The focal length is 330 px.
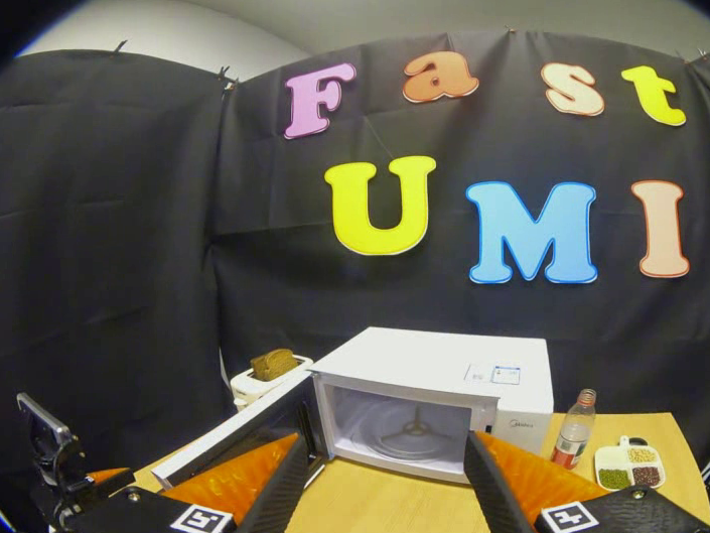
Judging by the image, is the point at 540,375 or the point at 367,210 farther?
the point at 367,210

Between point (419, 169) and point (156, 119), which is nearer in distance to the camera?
point (419, 169)

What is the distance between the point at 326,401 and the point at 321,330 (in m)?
0.46

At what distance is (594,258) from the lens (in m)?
0.68

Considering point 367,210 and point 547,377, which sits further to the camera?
point 367,210

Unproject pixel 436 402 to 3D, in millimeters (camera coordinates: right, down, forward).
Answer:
(119, 227, 427)

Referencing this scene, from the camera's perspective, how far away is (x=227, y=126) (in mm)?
1070

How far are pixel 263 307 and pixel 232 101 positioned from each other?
93.2 centimetres

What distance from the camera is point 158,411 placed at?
98.5cm

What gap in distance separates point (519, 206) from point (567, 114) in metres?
0.38

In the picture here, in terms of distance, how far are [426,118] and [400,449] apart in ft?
3.16

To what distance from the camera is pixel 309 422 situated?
51.2cm

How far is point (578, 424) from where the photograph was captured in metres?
0.40

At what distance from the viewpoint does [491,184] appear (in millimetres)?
791

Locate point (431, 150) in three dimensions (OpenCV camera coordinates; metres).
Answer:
(0.208, -0.380, 0.852)

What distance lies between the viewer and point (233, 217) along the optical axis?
1.07m

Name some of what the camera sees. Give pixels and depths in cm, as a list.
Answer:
- bottle (575, 427): 39.8 cm

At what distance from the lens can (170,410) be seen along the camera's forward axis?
0.98m
